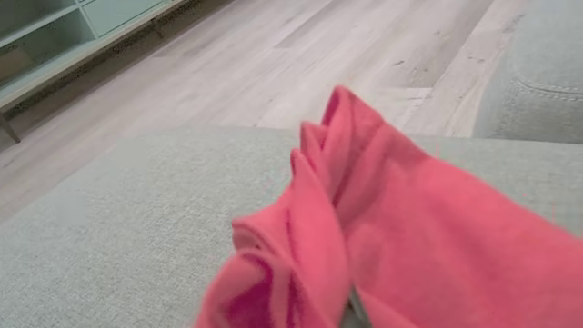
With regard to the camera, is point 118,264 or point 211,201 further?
point 211,201

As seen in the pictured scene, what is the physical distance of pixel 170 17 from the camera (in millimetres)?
2761

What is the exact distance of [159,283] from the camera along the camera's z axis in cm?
24.6

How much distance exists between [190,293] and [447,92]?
996mm

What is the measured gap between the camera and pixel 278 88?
1.422 m

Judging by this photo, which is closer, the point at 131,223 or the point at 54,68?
the point at 131,223

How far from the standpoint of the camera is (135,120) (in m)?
1.565

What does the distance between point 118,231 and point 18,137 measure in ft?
5.885

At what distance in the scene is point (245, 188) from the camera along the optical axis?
31.1 cm

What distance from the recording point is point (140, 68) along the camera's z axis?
2.104 metres

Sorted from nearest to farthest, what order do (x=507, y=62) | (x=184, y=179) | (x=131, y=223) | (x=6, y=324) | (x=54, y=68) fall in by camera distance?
1. (x=6, y=324)
2. (x=131, y=223)
3. (x=184, y=179)
4. (x=507, y=62)
5. (x=54, y=68)

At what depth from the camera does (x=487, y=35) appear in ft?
4.233

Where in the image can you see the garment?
(481,320)

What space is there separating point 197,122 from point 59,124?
0.756 m

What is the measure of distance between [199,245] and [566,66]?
0.337 meters

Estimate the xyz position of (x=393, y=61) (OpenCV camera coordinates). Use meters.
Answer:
(0.294, -0.293, 1.331)

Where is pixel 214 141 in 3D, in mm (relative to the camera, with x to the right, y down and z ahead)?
(-69, -20, 406)

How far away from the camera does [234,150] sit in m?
0.374
